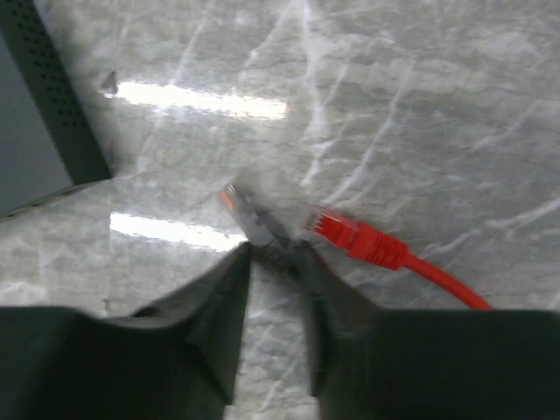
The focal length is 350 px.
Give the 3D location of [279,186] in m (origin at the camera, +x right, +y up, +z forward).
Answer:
(-0.003, 0.009, 0.147)

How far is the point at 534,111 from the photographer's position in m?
0.127

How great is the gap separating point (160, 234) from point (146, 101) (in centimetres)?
6.0

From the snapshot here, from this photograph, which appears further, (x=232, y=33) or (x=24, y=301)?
(x=24, y=301)

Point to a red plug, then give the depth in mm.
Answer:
(354, 237), 139 mm

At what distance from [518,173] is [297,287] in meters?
0.101

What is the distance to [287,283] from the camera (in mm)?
155

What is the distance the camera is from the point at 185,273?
0.162 meters

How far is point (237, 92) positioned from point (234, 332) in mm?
93

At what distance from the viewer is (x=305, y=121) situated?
0.458 feet

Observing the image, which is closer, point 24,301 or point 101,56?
point 101,56

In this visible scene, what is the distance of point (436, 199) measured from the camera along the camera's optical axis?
0.139m

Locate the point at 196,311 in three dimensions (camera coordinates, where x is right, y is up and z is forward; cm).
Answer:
(-2.0, -2.3, 7.5)

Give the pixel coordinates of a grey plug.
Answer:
[252, 221]

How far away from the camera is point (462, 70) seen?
128 mm

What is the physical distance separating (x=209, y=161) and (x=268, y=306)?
2.79 inches

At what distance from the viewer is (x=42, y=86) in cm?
13.3

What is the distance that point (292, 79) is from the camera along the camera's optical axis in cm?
13.7
